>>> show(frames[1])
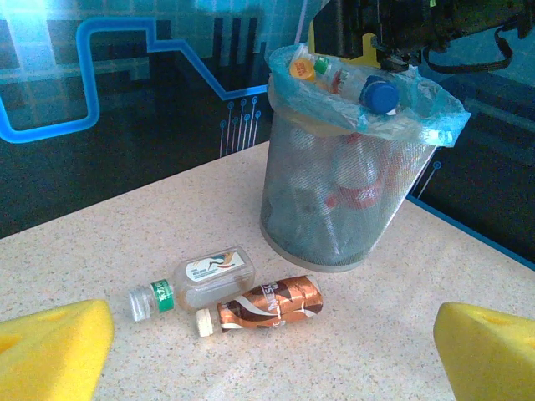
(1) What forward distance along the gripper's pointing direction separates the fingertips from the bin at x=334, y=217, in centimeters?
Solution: The bin at x=334, y=217: 32.8 cm.
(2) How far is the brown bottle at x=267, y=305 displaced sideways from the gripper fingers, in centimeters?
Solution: I'd say 0.5 cm to the left.
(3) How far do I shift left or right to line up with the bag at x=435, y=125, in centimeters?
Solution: About 17.6 cm to the right.
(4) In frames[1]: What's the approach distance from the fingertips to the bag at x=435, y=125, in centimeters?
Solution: About 28.7 cm, forward only.
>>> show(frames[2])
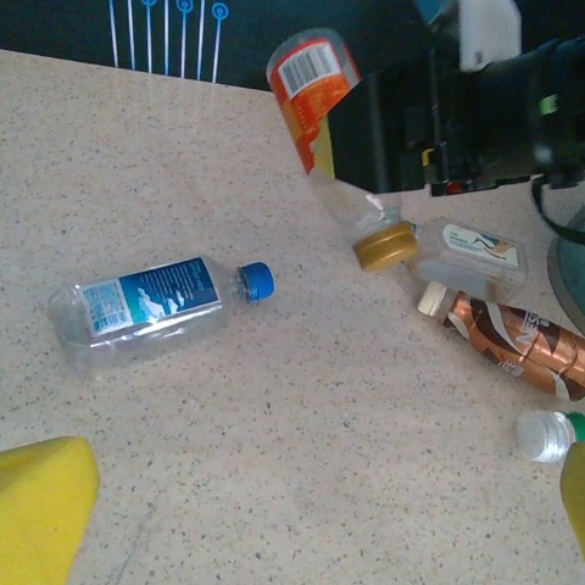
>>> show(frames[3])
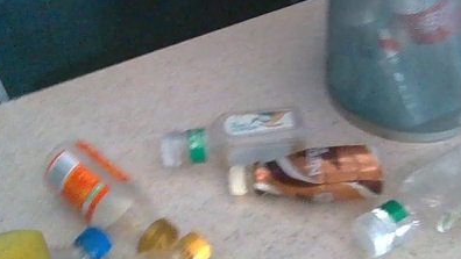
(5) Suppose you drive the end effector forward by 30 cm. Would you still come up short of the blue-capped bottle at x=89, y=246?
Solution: no
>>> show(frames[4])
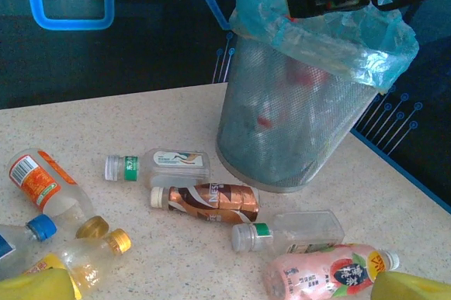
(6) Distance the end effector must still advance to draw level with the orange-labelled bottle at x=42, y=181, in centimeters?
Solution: 27.5 cm more.
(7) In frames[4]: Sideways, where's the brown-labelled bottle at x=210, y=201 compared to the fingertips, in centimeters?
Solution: Close to 1.6 cm to the left.
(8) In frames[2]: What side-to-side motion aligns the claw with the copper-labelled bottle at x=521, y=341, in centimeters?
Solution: Something like 16.8 cm to the right.
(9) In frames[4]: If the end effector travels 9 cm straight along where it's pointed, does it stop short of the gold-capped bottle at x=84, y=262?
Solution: yes
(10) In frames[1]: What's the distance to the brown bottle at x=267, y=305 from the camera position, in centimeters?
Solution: It's about 40.7 cm away.
